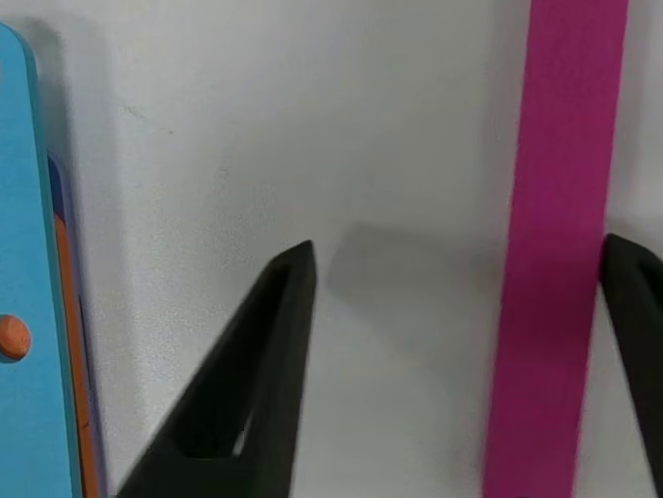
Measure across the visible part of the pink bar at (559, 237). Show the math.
Actual size: about 1.8 cm
Edges: (510, 232), (601, 242)
Size in pixels = sqrt((601 - 510)^2 + (242 - 232)^2) = 92 px
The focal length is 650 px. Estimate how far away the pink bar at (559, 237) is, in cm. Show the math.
Depth = focal length * actual size / size in pixels = 650 * 1.8 / 92 = 12.7 cm
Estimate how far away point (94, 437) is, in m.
0.135
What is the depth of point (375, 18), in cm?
12.9
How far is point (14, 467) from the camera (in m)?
0.124
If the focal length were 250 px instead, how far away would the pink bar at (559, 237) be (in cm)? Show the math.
Depth = focal length * actual size / size in pixels = 250 * 1.8 / 92 = 4.9 cm
